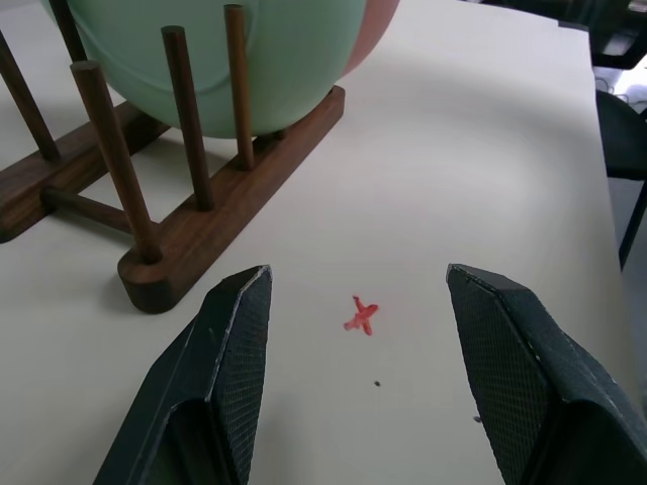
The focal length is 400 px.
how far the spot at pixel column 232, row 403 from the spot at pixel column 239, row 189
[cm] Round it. 14
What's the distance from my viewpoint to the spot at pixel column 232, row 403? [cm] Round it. 7
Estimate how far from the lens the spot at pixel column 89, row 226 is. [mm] 200
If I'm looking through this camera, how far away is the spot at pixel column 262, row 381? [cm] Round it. 9
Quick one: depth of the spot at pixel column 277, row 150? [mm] 225
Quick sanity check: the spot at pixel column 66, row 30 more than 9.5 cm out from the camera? Yes.
